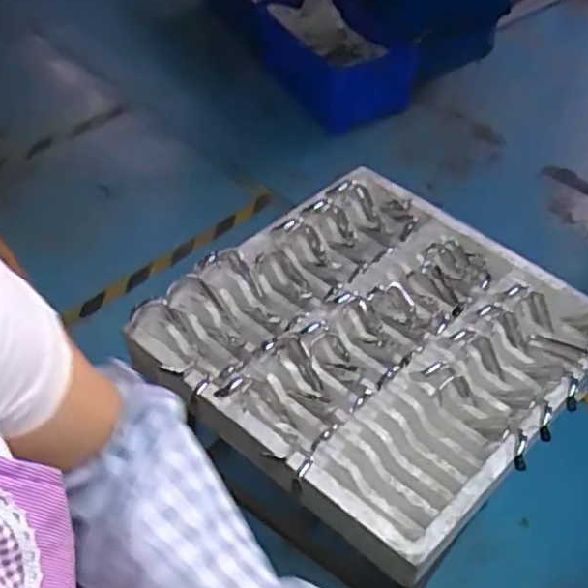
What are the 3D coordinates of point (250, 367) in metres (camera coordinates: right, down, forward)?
(-0.060, 0.109, 0.965)

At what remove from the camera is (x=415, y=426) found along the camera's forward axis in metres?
0.920

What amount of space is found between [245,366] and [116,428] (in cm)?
58.2

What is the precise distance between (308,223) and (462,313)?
31.7cm

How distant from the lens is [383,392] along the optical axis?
95.0cm

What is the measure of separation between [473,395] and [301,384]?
25.6 cm

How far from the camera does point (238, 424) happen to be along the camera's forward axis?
88.4 centimetres

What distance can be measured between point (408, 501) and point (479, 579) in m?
0.702

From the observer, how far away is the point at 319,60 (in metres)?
2.732

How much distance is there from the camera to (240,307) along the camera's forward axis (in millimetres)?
1079

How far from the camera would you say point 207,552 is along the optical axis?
0.368 m

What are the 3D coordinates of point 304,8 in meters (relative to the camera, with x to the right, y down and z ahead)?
(0.055, -1.025, 2.774)

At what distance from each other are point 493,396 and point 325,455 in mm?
285

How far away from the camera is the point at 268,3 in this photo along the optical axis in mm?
2723

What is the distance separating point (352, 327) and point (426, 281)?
15.8 cm

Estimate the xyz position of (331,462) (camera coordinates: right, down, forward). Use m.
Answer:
(0.049, 0.223, 0.853)

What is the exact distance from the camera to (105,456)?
0.381 metres

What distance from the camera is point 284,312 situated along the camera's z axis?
3.524 feet

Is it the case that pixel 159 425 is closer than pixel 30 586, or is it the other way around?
pixel 30 586
